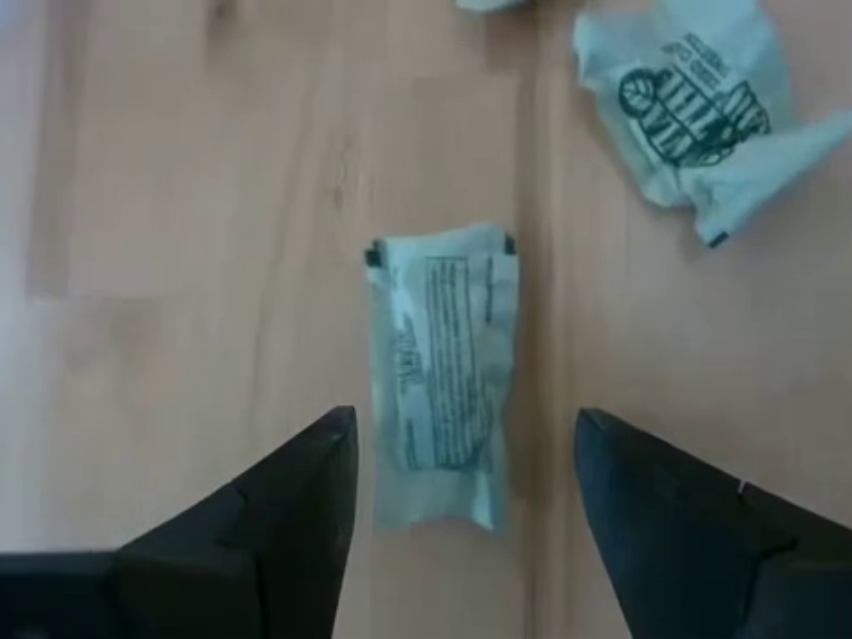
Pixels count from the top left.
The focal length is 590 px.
Along the tool axis, the green packet at (444, 274) sits beyond the tool tip by 1.4 cm.
To aim directly at the green packet at (444, 274), the end effector must shift, in its own camera frame, up.
Centering the tool tip on the green packet at (444, 274) calls for a sideways translation of 0.5 cm left.
